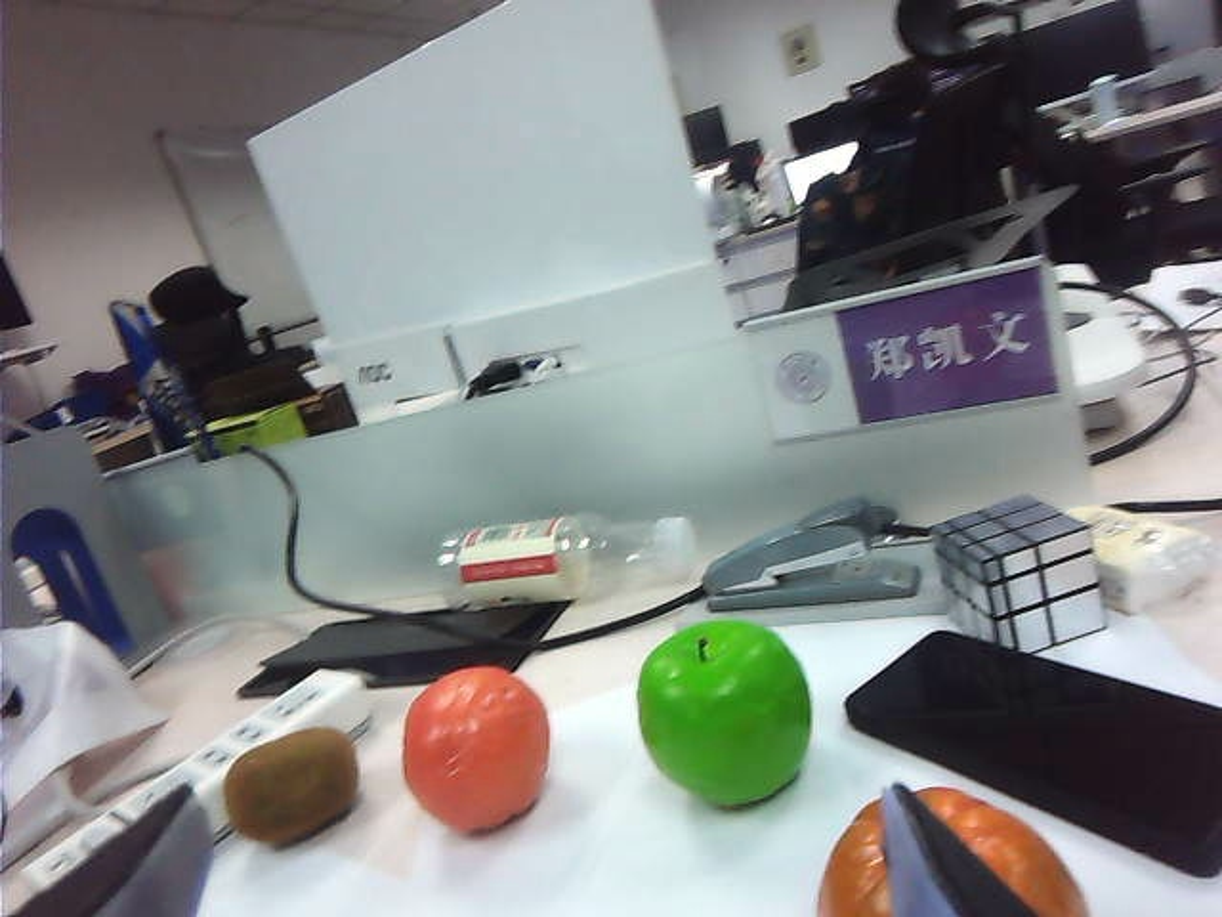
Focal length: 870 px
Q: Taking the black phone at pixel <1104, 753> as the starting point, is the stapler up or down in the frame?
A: up
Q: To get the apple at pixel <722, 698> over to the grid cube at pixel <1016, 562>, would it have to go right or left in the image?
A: right
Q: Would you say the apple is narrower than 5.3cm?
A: nope
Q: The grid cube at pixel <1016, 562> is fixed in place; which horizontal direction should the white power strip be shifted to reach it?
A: right
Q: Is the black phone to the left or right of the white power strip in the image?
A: right
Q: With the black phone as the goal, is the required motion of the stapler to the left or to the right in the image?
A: right
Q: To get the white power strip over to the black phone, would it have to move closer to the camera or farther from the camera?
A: closer
